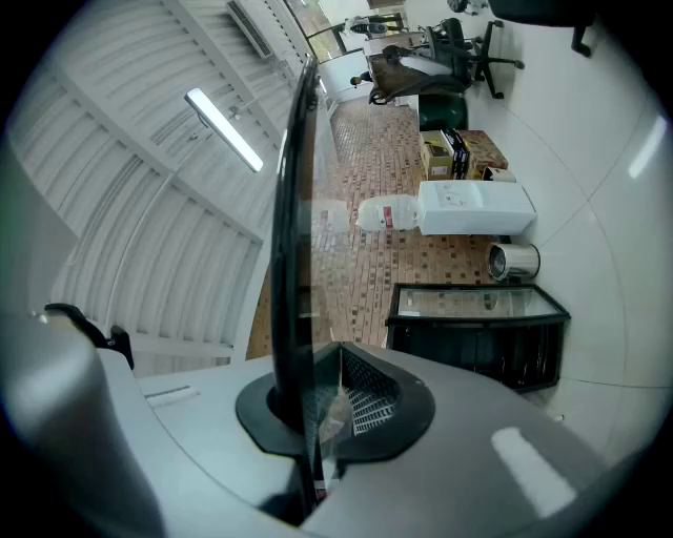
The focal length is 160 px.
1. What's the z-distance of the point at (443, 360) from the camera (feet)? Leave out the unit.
2.5
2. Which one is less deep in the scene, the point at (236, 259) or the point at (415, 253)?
point at (415, 253)
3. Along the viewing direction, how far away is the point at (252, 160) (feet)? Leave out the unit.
5.0
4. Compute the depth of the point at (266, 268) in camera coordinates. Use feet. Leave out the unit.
6.0
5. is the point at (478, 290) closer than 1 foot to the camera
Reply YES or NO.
NO
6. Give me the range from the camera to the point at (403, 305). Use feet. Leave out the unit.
2.9
